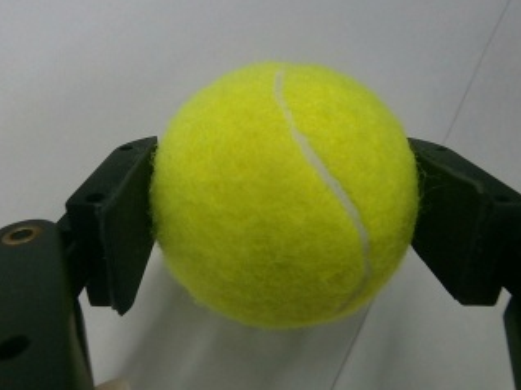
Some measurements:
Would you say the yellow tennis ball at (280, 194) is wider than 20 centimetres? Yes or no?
no

